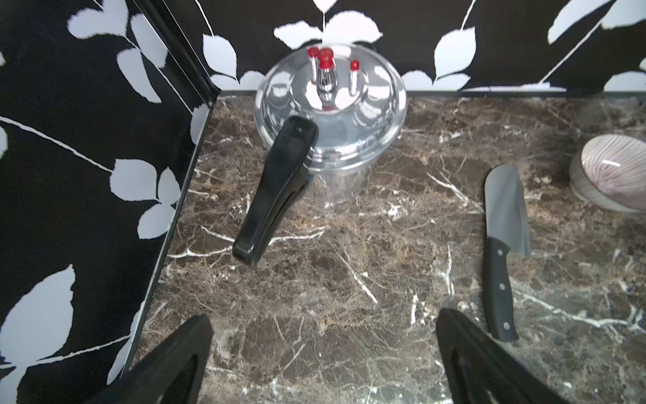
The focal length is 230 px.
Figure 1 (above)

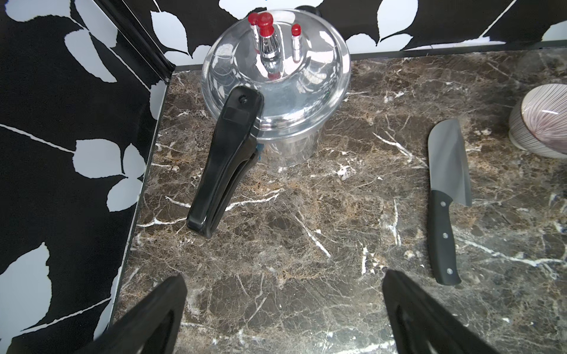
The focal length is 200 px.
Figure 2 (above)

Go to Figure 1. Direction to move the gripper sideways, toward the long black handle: right.
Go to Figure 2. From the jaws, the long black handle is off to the right as seen in the photo.
